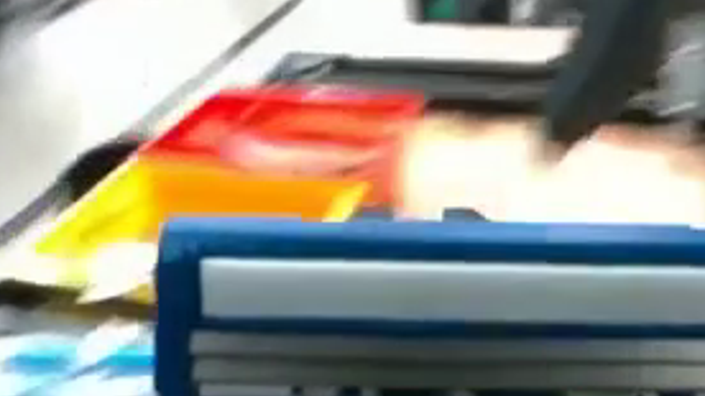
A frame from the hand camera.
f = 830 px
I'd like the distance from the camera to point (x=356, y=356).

around 6.2 centimeters

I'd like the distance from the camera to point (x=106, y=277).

around 41.4 centimeters

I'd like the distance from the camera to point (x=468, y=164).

around 60.1 centimeters

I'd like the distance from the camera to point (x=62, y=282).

around 41.9 centimeters

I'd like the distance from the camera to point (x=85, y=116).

around 305.9 centimeters

